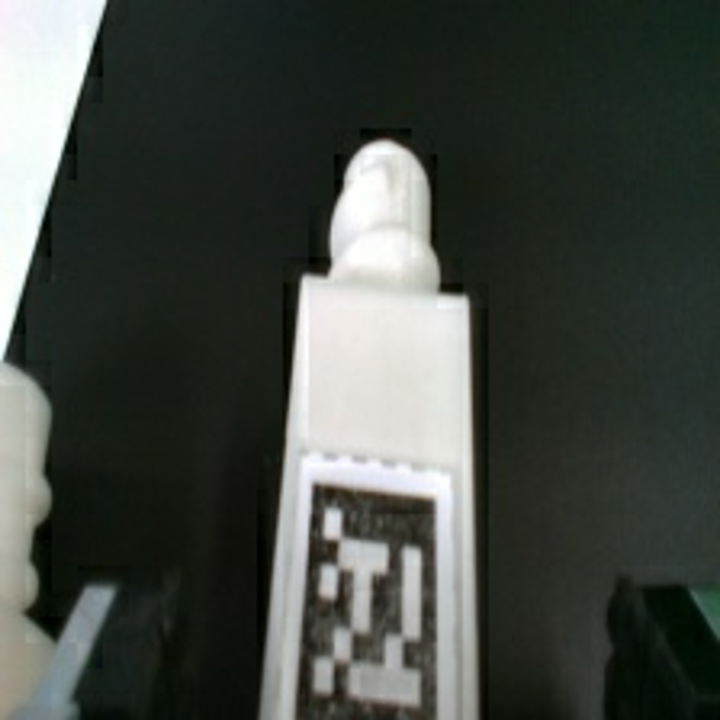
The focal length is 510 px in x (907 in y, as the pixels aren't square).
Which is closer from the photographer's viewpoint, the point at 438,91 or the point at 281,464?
the point at 281,464

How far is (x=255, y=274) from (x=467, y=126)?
0.218ft

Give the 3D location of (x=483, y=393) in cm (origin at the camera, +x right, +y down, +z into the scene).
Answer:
(2.9, 0.5, 12.2)

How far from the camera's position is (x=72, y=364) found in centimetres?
11.9

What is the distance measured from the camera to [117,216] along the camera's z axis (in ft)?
0.43

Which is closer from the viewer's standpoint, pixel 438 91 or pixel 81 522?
pixel 81 522

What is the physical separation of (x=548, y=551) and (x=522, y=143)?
69 millimetres

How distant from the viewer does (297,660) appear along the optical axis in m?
0.07

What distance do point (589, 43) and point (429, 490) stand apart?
0.12 m

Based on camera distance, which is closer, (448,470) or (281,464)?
(448,470)

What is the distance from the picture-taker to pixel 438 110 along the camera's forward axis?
150 mm

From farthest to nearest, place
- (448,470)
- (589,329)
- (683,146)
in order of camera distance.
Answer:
(683,146)
(589,329)
(448,470)

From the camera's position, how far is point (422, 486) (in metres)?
0.08

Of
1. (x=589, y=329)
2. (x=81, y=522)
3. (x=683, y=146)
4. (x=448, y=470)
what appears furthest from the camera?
(x=683, y=146)

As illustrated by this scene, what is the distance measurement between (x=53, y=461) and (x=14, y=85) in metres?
0.07

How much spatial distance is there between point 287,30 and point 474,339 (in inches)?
3.16

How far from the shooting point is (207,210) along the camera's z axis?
5.31 inches

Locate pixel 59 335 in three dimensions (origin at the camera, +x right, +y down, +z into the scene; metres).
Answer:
(-0.072, -0.002, 0.121)

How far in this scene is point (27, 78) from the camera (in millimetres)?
144

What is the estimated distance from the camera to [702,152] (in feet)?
0.49

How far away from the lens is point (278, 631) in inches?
2.92

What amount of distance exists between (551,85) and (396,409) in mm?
101

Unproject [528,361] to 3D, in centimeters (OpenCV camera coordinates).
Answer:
(4.0, 0.1, 12.6)
